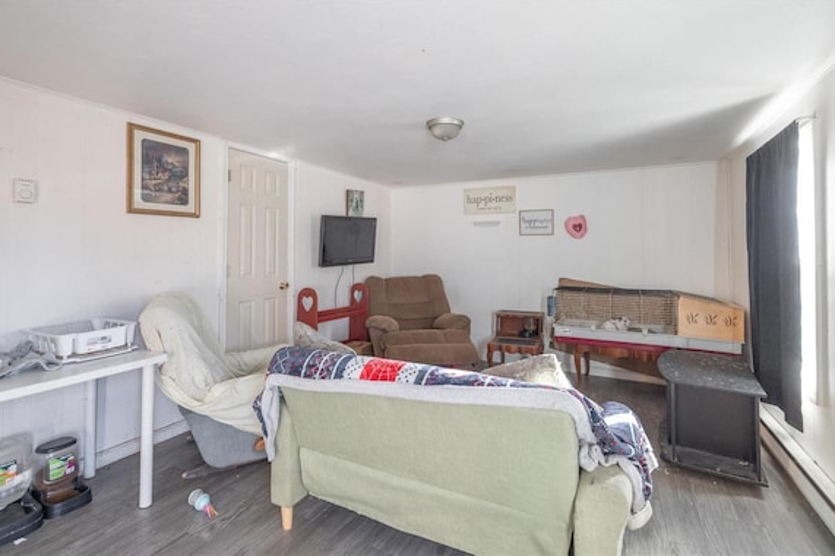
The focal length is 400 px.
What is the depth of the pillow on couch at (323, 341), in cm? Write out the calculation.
Edges: (294, 342), (356, 352)
Real size ~ 35.2 cm
Size in pixels = sqrt((356 - 294)**2 + (352 - 342)**2) = 63 px
Depth = focal length * real size / size in pixels = 400 * 35.2 / 63 = 223.5 cm
